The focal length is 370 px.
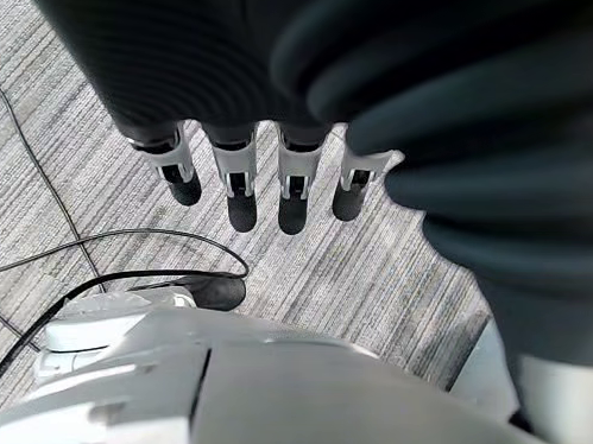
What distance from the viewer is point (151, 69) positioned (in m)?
0.069

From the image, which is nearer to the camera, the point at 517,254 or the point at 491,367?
the point at 517,254

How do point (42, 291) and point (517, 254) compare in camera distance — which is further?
point (42, 291)

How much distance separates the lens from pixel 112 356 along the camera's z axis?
0.621ft

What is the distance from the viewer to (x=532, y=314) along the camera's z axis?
6.3 centimetres

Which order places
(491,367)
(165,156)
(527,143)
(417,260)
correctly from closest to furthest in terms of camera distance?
(527,143) → (165,156) → (491,367) → (417,260)

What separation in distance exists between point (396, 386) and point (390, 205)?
0.552 m

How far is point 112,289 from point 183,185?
39.3 cm

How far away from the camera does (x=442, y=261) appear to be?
2.126 ft

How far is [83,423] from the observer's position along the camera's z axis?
0.097m

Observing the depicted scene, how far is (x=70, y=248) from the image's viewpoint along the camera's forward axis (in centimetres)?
47.8

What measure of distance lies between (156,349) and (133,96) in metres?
0.137

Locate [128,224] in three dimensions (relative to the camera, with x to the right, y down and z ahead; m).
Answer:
(-0.233, 0.005, 0.506)

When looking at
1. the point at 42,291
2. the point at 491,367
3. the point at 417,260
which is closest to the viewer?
the point at 42,291

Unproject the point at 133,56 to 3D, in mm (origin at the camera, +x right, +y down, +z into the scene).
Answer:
(-28, -28, 66)

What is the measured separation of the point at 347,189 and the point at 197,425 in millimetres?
100

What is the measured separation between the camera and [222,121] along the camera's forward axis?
0.083 metres

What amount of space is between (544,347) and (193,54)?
78 mm

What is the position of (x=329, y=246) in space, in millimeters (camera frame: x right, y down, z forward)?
(53, 40, 593)

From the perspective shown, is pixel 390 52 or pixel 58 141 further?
pixel 58 141

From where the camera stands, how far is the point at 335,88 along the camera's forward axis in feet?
0.194

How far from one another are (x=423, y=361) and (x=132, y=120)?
0.627 metres

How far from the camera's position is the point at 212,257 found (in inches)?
21.02
